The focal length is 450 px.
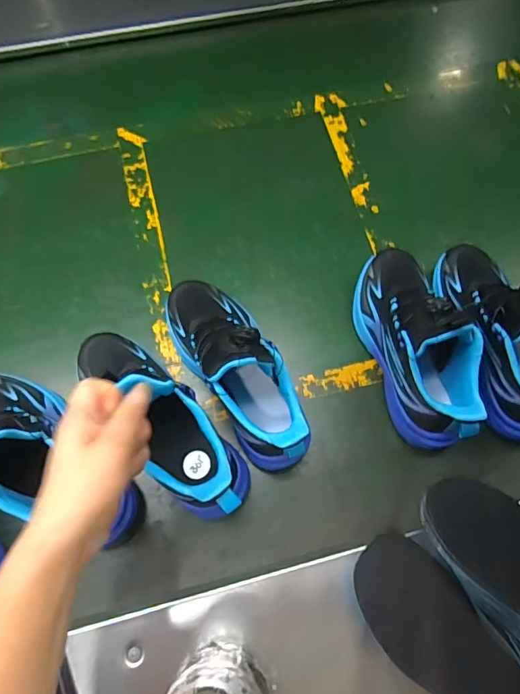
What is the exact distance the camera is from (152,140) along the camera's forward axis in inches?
26.36

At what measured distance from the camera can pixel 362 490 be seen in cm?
49.0

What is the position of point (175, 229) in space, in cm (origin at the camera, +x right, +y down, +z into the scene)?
(-11.2, -15.6, 60.9)

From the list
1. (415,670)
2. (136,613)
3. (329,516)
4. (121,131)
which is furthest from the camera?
(121,131)

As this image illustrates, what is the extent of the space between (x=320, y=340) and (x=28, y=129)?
0.55 m

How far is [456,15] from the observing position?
2.646ft

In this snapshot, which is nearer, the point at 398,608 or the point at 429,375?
the point at 398,608

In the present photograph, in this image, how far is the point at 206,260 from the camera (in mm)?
593

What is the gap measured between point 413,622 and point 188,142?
2.137ft

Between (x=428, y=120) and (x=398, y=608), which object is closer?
(x=398, y=608)

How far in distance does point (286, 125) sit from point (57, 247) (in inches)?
14.94

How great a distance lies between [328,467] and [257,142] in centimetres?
47.7

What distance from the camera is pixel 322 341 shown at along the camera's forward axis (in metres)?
0.55

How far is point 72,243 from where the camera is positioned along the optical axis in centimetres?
60.1

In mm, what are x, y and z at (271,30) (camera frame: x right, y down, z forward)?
(21, -563, 810)

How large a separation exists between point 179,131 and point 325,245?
284mm

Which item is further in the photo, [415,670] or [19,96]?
[19,96]

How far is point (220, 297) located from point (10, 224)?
31.6cm

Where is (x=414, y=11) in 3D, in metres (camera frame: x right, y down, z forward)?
(0.280, -0.606, 0.818)

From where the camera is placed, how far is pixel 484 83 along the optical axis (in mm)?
716

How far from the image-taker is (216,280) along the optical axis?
0.58 meters

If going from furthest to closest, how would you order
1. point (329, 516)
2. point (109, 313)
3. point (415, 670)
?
point (109, 313) → point (329, 516) → point (415, 670)

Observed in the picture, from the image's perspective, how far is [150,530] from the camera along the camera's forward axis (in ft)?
1.55
